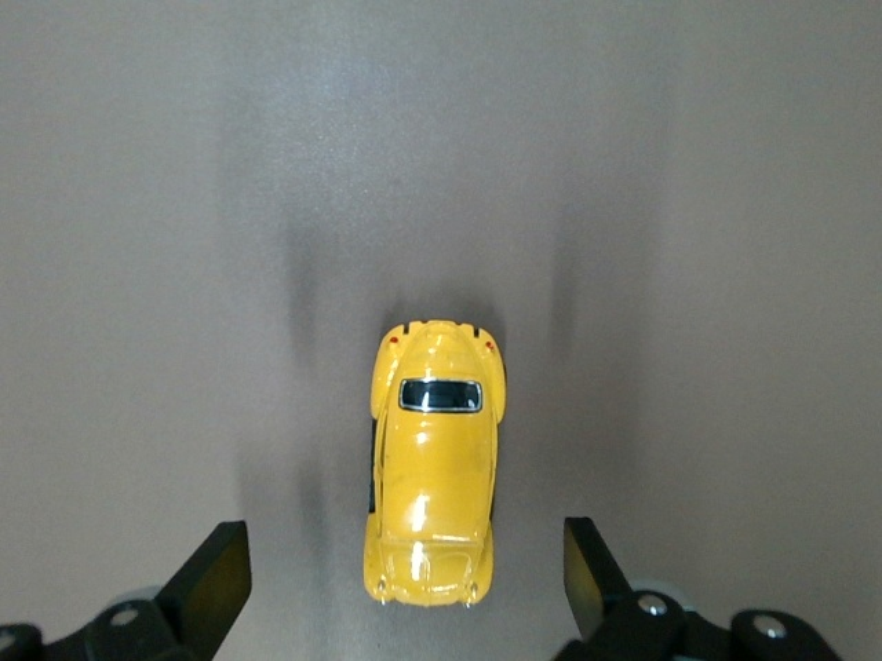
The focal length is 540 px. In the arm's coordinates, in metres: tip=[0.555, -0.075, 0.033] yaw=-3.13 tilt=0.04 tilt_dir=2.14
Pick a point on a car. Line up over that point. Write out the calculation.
Car: pixel (430, 462)
Where the gripper would land: (410, 500)
Offset right in the picture ≈ 0.007 m
Offset up in the picture ≈ 0.014 m
Picture right, in the arm's axes = (cos(yaw), sin(yaw)) = (cos(-3.13), sin(-3.13)) = (-1.000, -0.012)
Picture up, in the arm's axes = (-sin(yaw), cos(yaw)) = (0.012, -1.000)
Move = offset right × picture right + offset up × picture up = 0.007 × (-1.000, -0.012) + 0.014 × (0.012, -1.000) = (-0.007, -0.014) m
Goal = tip + move = (0.555, -0.075) + (-0.007, -0.014) = (0.548, -0.089) m
Distance to move = √((-0.007)² + (-0.014)²) = 0.016 m
Already lined up (within 0.02 m)? 0.016 < 0.02, so yes
